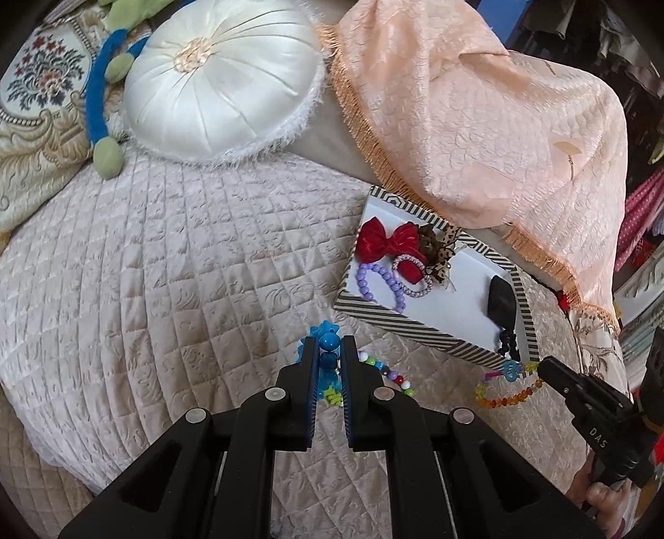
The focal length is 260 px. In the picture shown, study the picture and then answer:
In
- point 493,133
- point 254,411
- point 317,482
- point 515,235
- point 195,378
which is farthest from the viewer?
point 515,235

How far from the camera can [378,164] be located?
1.551 feet

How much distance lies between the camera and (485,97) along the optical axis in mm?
371

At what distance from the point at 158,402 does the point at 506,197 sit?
1.959 ft

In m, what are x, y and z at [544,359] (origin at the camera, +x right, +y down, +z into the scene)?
(0.193, 0.080, 0.164)

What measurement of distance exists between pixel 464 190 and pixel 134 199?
54.5 centimetres

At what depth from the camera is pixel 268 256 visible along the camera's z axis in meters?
0.30

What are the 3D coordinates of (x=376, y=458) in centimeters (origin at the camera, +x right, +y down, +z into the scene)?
(4.0, 16.8, 18.2)

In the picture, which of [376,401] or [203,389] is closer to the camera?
[376,401]

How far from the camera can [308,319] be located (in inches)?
10.25

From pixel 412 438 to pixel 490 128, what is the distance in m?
0.54

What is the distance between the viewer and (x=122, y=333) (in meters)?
0.18

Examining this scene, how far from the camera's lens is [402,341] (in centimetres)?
27.7

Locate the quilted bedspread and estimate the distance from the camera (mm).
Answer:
(163, 256), 243 mm

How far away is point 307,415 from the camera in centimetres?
6.6

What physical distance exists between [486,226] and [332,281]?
374 millimetres

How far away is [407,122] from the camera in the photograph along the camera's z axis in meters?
0.37

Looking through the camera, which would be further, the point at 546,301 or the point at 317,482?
the point at 546,301
